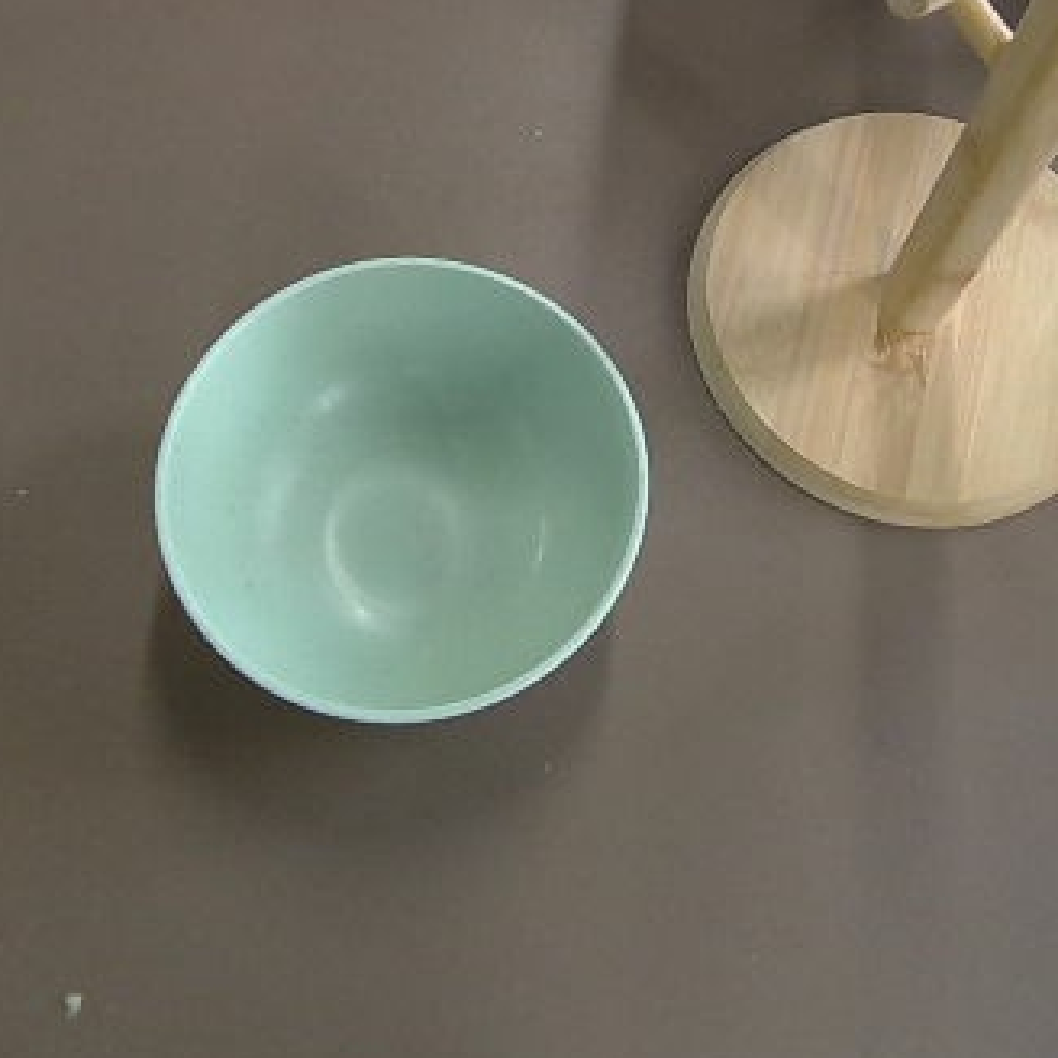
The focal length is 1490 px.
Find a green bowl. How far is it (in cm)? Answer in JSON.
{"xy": [398, 488], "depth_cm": 45.3}
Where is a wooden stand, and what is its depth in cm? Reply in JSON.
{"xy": [908, 295], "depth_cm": 46.9}
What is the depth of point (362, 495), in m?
0.45
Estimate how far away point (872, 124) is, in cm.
52.4
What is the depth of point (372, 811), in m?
0.42
